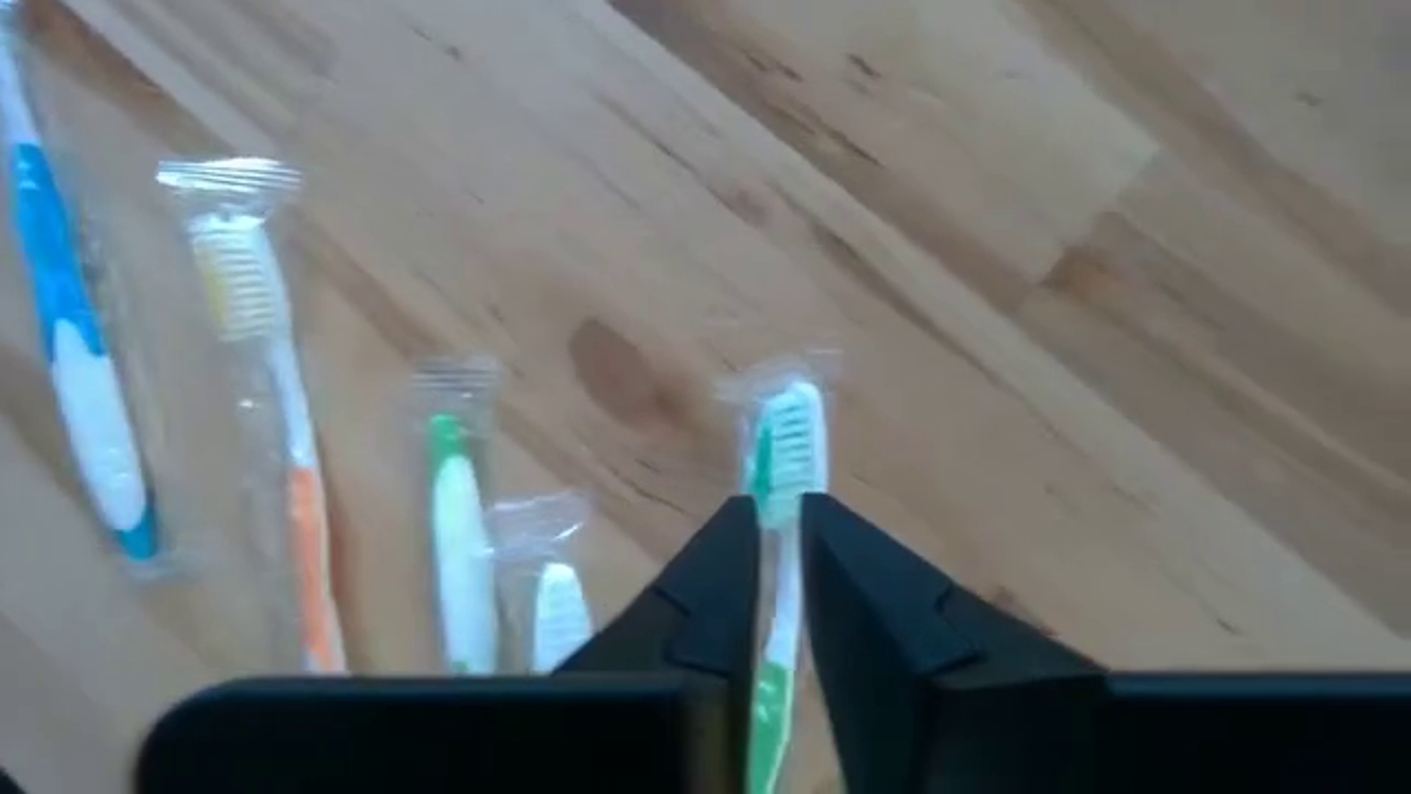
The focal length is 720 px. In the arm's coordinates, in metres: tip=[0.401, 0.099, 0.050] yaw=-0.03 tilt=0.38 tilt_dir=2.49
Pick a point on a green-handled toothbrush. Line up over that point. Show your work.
Green-handled toothbrush: at (777, 497)
Where the gripper would land: (841, 449)
Error right in the image ≈ -0.014 m
Error up in the image ≈ -0.011 m
Image right, in the arm's axes = (cos(yaw), sin(yaw)) = (cos(-0.03), sin(-0.03)) = (1.000, -0.030)
Image up, in the arm's axes = (-sin(yaw), cos(yaw)) = (0.030, 1.000)
Move = error right × image right + error up × image up = -0.014 × (1.000, -0.030) + (-0.011) × (0.030, 1.000) = (-0.014, -0.011) m
Target = tip + move = (0.401, 0.099) + (-0.014, -0.011) = (0.387, 0.088) m
Length of the move = √((-0.014)² + (-0.011)²) = 0.018 m
Lined up before the move (within 0.02 m)? 0.018 < 0.02, so yes
